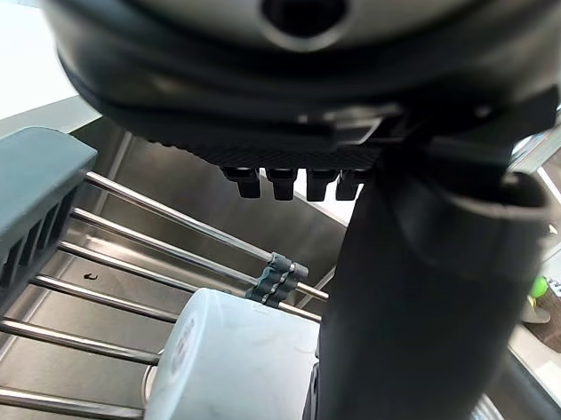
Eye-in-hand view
**From the camera, how far is the surface at (x=146, y=20) (mm)? Number only.**
40

**Which is farther out, the surface at (x=381, y=150) or the surface at (x=398, y=33)?**
surface at (x=381, y=150)

**Of the surface at (x=380, y=371) and the surface at (x=262, y=210), is the latter farther from the camera? Return a boolean.**
True

**What's the camera depth reading for the surface at (x=140, y=83) (mm)? Number only.**
48

